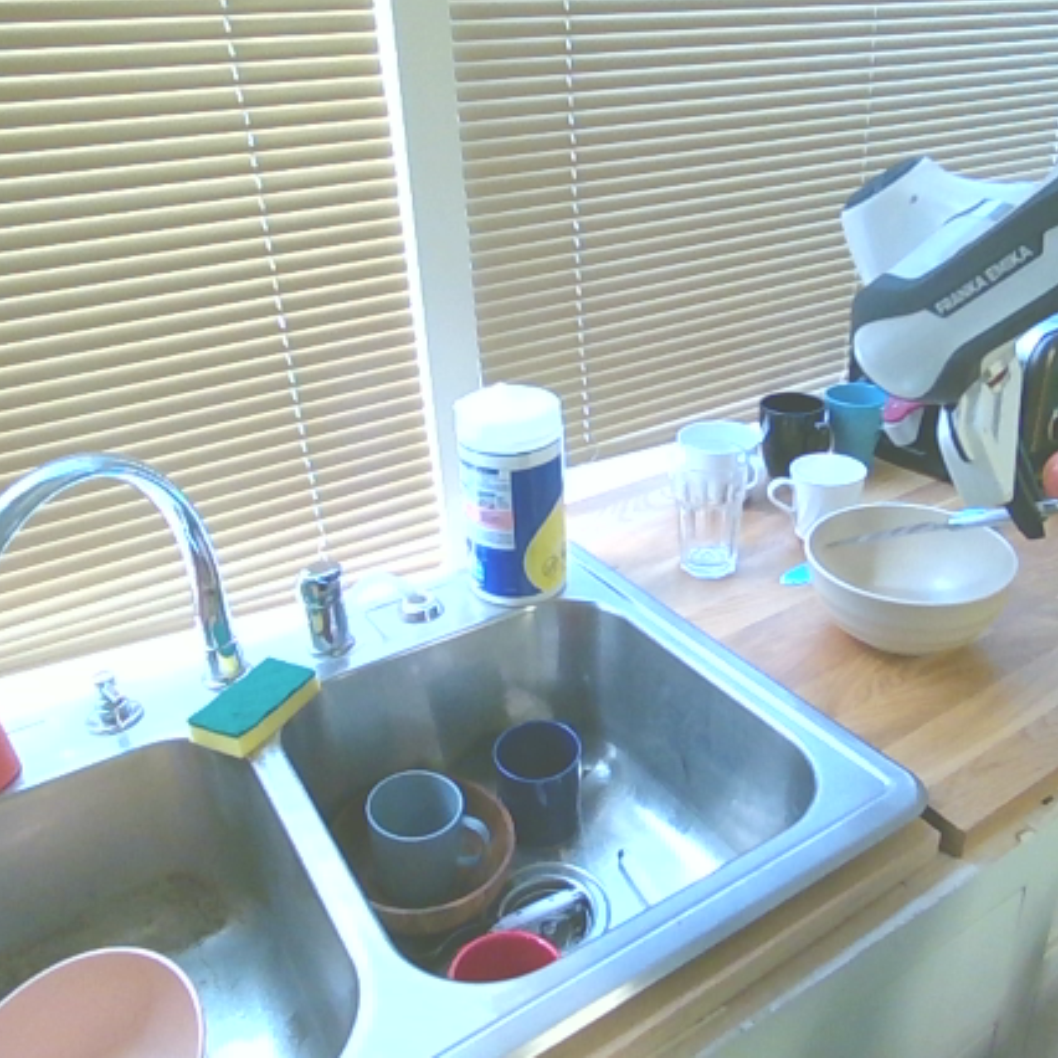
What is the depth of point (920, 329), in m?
0.621
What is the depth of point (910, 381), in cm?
65.2
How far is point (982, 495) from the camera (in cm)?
75.5
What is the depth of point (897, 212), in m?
0.714
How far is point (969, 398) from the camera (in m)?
0.757
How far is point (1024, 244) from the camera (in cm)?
52.9
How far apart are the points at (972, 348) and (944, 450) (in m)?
0.167
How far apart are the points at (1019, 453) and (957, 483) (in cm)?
11.9
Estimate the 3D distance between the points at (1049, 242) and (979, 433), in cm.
24.4
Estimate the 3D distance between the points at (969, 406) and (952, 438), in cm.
3.5
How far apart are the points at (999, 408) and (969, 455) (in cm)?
7.3
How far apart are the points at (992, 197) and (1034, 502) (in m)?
0.295
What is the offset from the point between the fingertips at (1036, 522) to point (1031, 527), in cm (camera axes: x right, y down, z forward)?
-0.9, 0.4, -0.8
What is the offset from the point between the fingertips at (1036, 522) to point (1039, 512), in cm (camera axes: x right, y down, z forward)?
-1.0, -1.0, -2.3
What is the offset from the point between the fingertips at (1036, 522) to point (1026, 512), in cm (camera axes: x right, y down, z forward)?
-1.8, -1.0, -1.9
